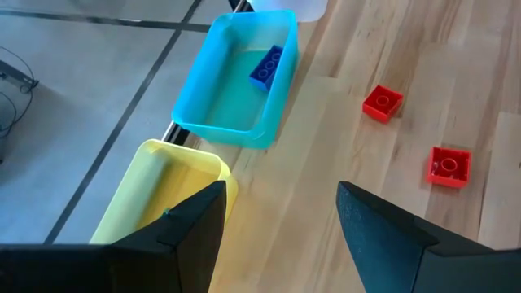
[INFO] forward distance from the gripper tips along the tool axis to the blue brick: 284 mm.
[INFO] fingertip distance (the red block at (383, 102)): 242 mm.
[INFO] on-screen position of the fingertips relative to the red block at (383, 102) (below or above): Below.
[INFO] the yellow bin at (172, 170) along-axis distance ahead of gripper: 240 mm.
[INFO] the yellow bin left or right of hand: Left.
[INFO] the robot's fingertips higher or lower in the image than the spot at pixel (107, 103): Lower.
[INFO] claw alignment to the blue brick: Left: 10 mm; up: 28 mm.
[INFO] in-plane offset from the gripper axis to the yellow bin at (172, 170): Left: 136 mm; down: 99 mm.
